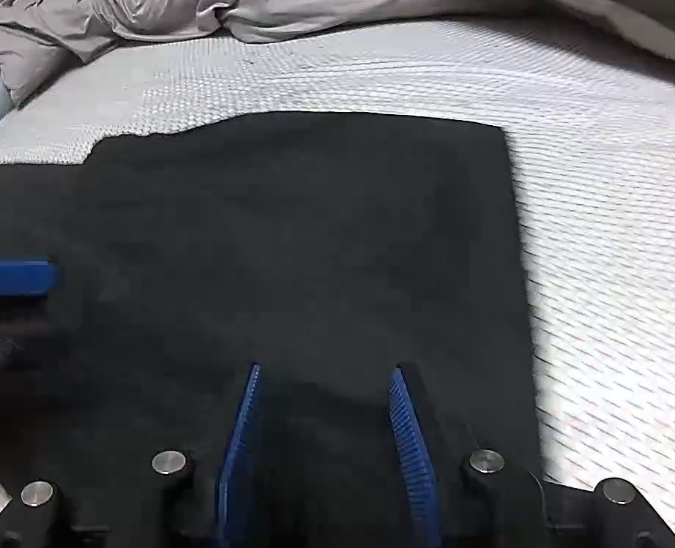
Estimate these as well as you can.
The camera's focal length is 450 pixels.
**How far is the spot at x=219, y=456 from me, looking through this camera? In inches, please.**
3

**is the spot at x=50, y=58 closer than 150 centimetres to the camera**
Yes

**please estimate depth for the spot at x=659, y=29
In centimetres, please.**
32

